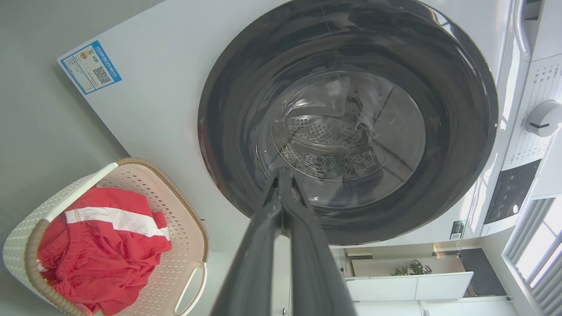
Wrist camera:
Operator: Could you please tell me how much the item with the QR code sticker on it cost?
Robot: Sorry, the photo can't show that.
Operator: Which sits in front relative to the camera, point (x=475, y=97) or point (x=97, y=196)? Answer in a sentence.
Robot: Point (x=475, y=97) is nearer.
Operator: Which is nearest the camera out of point (x=144, y=183) and point (x=217, y=271)? Answer in a sentence.
Robot: Point (x=144, y=183) is closer.
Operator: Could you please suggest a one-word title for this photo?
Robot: Laundry
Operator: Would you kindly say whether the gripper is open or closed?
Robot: It looks closed.
Operator: depth check: point (x=403, y=72) vs point (x=185, y=186), which is farther
Tell me briefly.
Robot: Point (x=185, y=186).
Operator: Which one is closer up, point (x=116, y=280) or the basket at (x=175, y=206)? Answer in a sentence.
Robot: Point (x=116, y=280) is nearer the lens.
